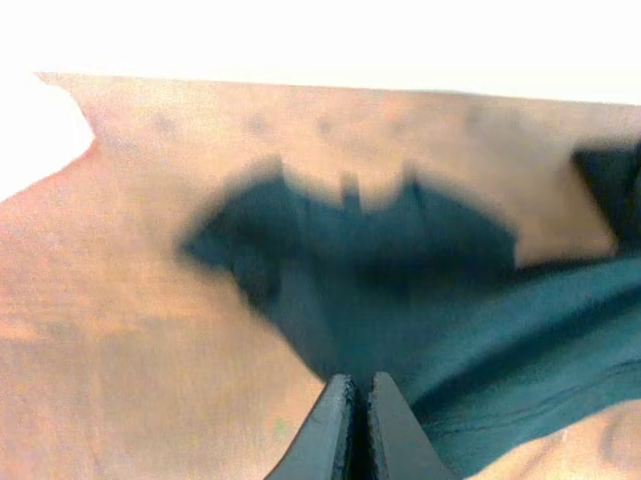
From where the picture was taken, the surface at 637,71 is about 29 in away.
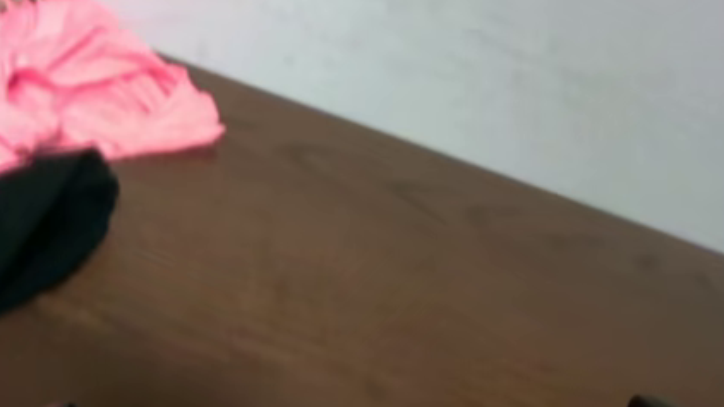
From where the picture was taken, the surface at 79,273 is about 14 in away.
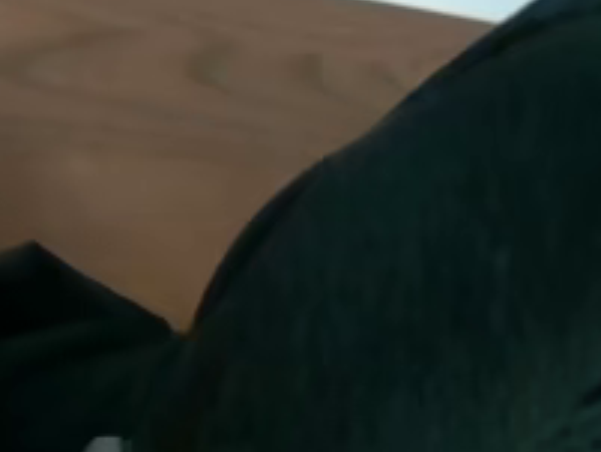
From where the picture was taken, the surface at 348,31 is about 29 in away.
